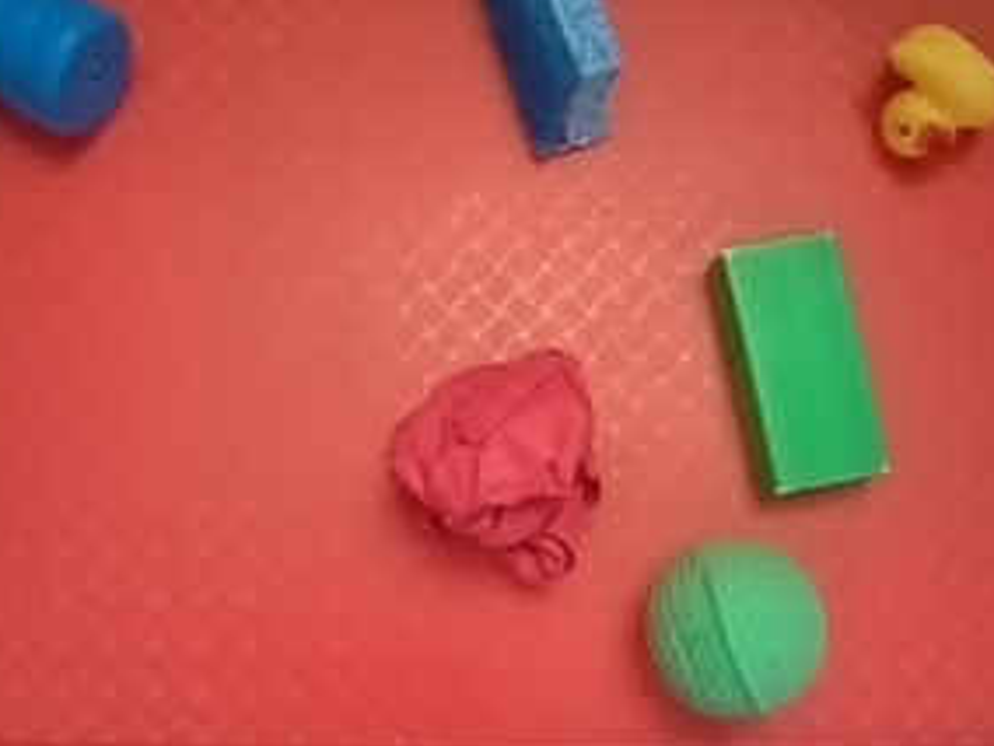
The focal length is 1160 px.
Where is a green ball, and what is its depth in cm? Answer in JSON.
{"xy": [733, 628], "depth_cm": 24.3}
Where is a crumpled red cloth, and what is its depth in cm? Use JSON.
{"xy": [495, 464], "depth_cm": 24.4}
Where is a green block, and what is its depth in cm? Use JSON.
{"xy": [799, 362], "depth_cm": 27.2}
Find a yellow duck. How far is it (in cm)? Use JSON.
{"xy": [943, 85], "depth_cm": 27.3}
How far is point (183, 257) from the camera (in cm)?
28.6
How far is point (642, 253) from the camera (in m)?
0.288
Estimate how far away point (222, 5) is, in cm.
29.1
